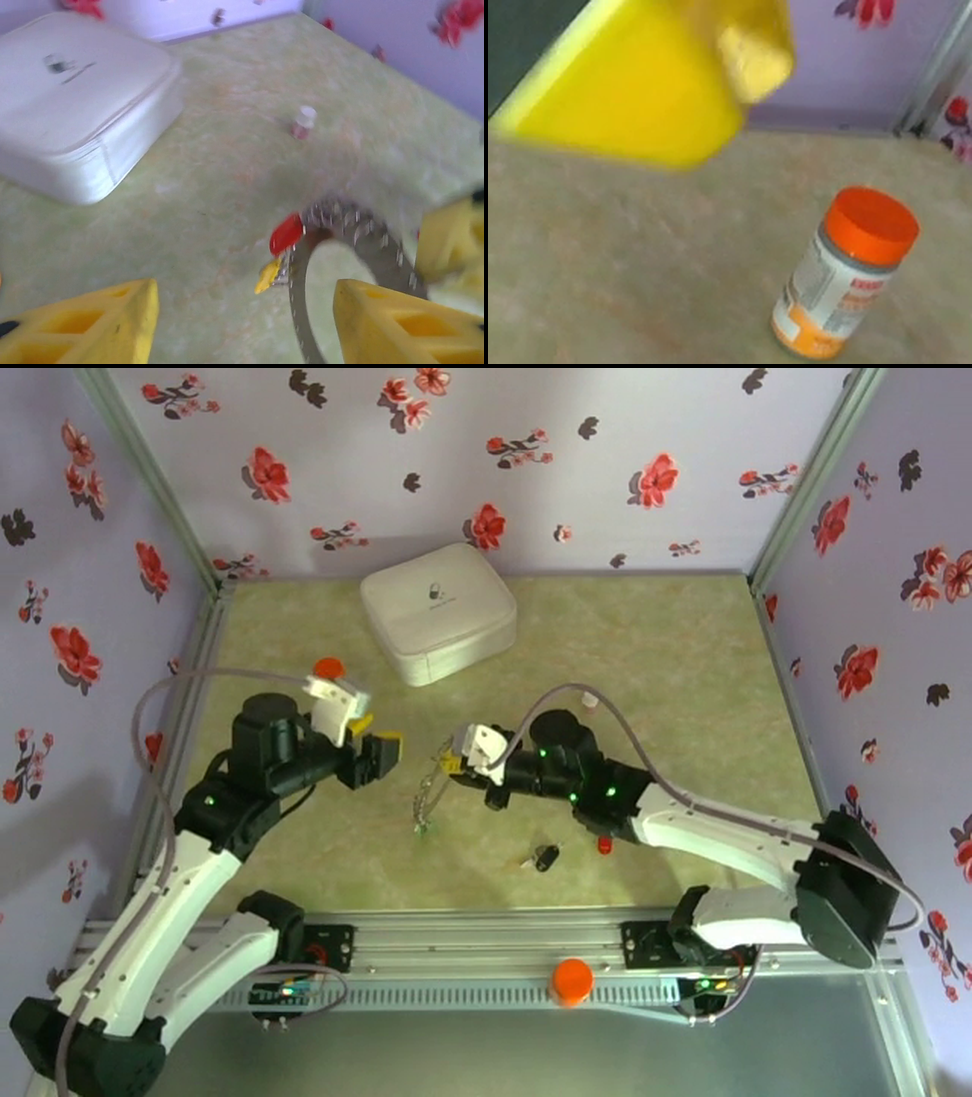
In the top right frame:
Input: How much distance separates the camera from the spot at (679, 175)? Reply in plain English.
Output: Somewhere near 578 mm.
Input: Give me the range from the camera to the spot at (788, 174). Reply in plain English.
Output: It's about 638 mm away.
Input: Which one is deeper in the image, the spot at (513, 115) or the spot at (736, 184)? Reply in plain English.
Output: The spot at (736, 184).
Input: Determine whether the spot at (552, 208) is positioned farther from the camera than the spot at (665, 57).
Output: Yes.
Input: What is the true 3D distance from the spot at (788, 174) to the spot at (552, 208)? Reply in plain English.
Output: It comes to 239 mm.
